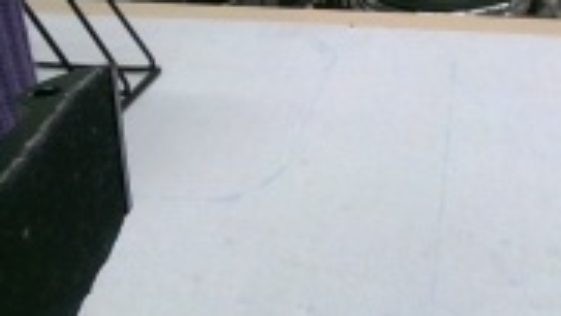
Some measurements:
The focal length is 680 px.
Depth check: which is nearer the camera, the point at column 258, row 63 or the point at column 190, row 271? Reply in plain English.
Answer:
That's the point at column 190, row 271.
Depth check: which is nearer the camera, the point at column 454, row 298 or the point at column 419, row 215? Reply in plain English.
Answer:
That's the point at column 454, row 298.
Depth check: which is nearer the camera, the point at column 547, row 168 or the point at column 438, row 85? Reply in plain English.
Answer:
That's the point at column 547, row 168.
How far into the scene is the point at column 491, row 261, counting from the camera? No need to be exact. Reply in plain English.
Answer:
I'd estimate 0.25 m.
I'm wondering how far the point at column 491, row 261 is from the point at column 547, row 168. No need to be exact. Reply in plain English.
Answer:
That's roughly 0.07 m.
